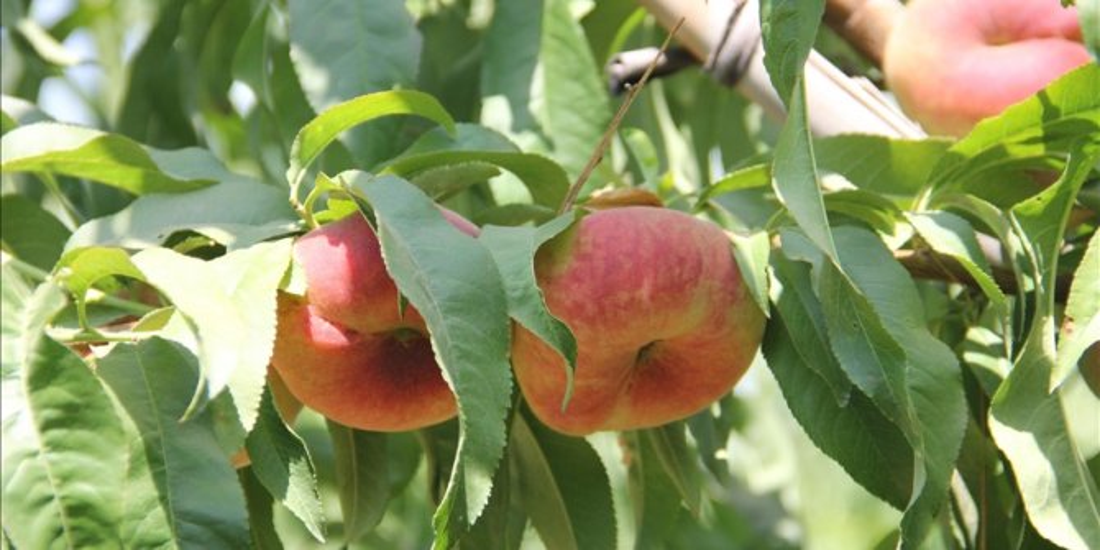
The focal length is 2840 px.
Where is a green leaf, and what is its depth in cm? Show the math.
Pixel: (826, 396)
Edge pixels: (774, 261), (898, 508)
Size in the image = sqrt((898 - 774)^2 + (508 - 261)^2) = 276 px
Actual size: about 7.8 cm
Distance = focal length * actual size / size in the image = 2840 * 7.8 / 276 = 80.3 cm
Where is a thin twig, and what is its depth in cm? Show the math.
Pixel: (614, 125)
Edge pixels: (560, 212), (680, 18)
Size in the image = sqrt((680 - 560)^2 + (212 - 18)^2) = 228 px
Actual size: about 6.6 cm
Distance = focal length * actual size / size in the image = 2840 * 6.6 / 228 = 82.2 cm
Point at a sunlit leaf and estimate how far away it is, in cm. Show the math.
Pixel: (196, 214)
Edge pixels: (73, 233), (289, 207)
Size in the image = sqrt((289 - 73)^2 + (233 - 207)^2) = 218 px
Actual size: about 6.3 cm
Distance = focal length * actual size / size in the image = 2840 * 6.3 / 218 = 82.1 cm
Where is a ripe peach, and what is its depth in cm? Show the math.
Pixel: (637, 322)
Edge pixels: (532, 407), (729, 247)
Size in the image = sqrt((729 - 532)^2 + (407 - 247)^2) = 254 px
Actual size: about 7.1 cm
Distance = focal length * actual size / size in the image = 2840 * 7.1 / 254 = 79.4 cm
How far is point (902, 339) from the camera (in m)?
0.788
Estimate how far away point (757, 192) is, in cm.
89.1
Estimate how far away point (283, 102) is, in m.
0.988
